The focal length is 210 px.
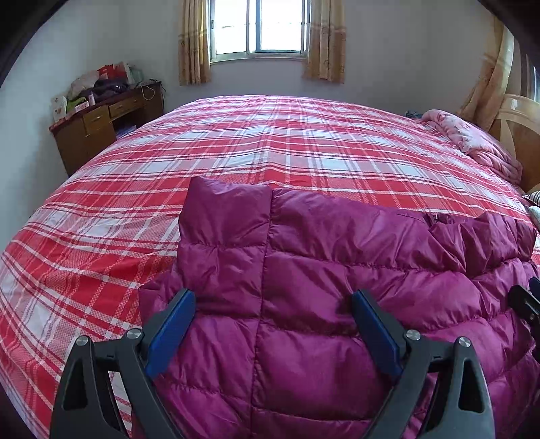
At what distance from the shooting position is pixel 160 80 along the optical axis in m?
1.636

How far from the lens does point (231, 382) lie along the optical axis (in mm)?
82

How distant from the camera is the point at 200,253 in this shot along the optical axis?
0.123 meters

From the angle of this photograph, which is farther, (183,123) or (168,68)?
(168,68)

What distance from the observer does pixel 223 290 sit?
0.110m

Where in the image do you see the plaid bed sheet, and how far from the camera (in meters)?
(270,142), 0.407 meters

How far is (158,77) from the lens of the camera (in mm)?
1605

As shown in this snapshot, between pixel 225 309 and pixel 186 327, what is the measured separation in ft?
0.078

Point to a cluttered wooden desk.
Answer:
(101, 122)

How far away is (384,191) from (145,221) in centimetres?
34.0

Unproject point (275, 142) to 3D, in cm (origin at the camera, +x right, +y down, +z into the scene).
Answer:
(0.5, -18.6, 40.5)

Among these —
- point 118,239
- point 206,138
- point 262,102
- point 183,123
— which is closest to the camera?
point 118,239

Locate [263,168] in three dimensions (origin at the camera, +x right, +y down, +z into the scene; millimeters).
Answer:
(-16, -101, 318)

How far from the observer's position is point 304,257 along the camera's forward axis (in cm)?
11.7

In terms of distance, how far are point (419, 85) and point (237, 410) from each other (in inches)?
99.45

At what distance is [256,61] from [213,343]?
2265 millimetres

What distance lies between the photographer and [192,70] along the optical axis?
1.519 meters

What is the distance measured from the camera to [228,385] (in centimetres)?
8.1

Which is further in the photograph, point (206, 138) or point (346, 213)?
point (206, 138)
